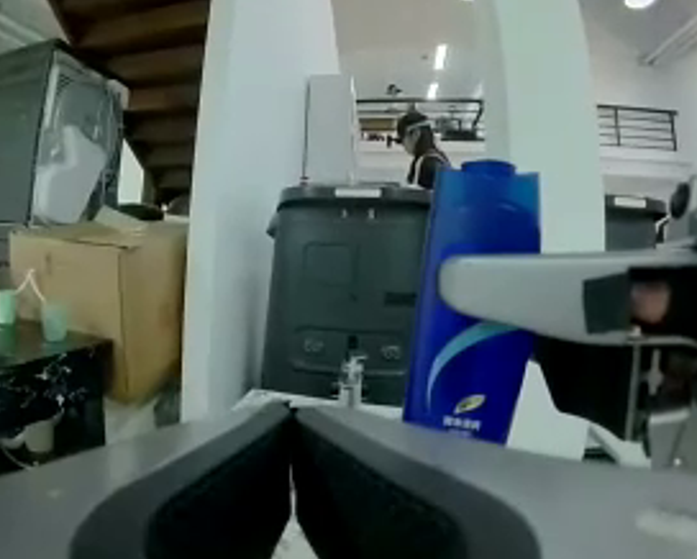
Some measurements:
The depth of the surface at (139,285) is 3 feet.
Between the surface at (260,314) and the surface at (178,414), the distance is 2 feet.
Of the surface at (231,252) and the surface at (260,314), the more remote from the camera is the surface at (260,314).
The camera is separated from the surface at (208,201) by 4 feet.
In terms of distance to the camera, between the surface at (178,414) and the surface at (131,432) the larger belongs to the surface at (178,414).
